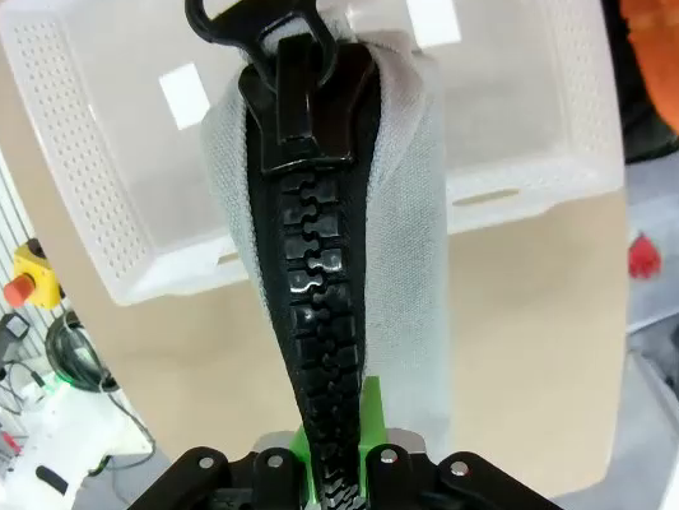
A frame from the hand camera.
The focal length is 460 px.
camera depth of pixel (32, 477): 494 mm
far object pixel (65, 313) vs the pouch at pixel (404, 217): pixel (65, 313)
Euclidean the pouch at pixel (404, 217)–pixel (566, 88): 286 mm
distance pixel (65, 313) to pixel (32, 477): 254 mm
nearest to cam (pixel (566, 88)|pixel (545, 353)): pixel (566, 88)
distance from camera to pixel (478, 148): 366 mm
